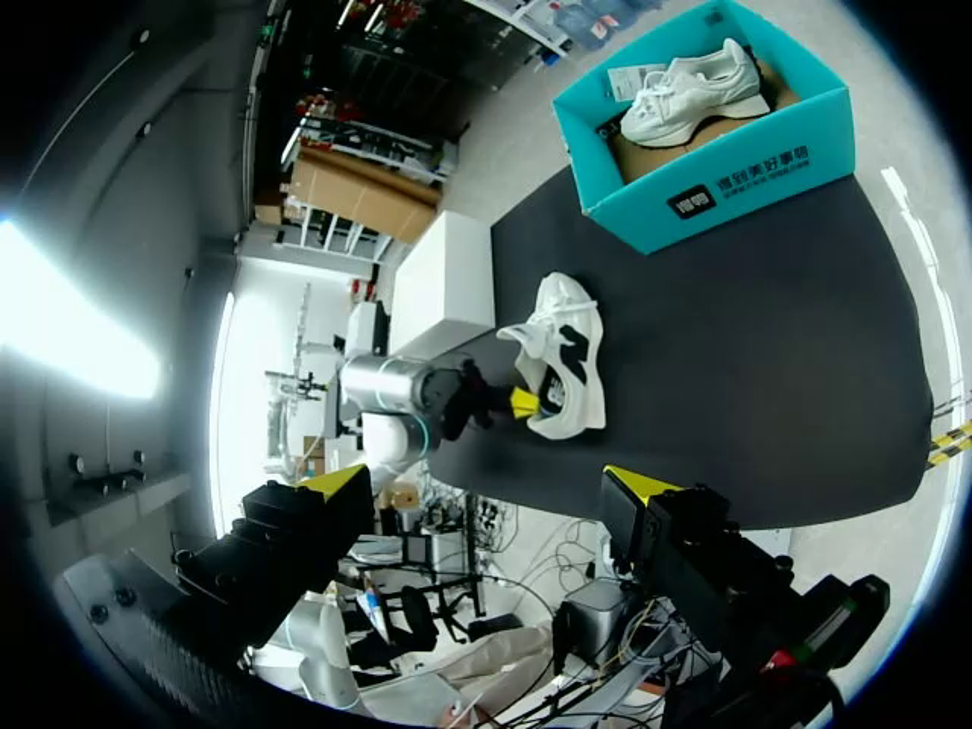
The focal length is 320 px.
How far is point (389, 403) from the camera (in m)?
0.547
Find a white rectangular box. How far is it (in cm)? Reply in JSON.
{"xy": [444, 307], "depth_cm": 69.2}
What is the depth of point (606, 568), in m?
1.023
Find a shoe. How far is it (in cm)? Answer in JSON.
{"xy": [562, 333], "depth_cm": 49.4}
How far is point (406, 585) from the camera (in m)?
2.015
